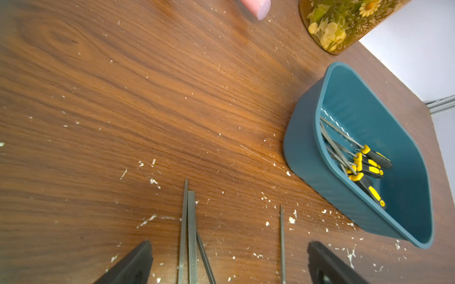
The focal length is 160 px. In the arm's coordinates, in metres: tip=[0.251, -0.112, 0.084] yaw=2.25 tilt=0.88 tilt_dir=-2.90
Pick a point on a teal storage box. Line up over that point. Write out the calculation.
Teal storage box: pixel (303, 147)
Where the gripper would land: (196, 231)
Error right in the picture ≈ 0.107 m
Error up in the picture ≈ 0.080 m
Picture right, in the arm's axes = (cos(yaw), sin(yaw)) = (cos(2.25), sin(2.25)) = (-0.628, 0.778)
Picture up, in the arm's axes = (-sin(yaw), cos(yaw)) = (-0.778, -0.628)
Move = error right × picture right + error up × picture up = 0.107 × (-0.628, 0.778) + 0.080 × (-0.778, -0.628) = (-0.129, 0.033) m
Target = tip + move = (0.251, -0.112) + (-0.129, 0.033) = (0.122, -0.079) m
Distance to move = √((-0.129)² + 0.033²) = 0.133 m
Lined up before moving (within 0.02 m)? 0.133 ≥ 0.02, so no
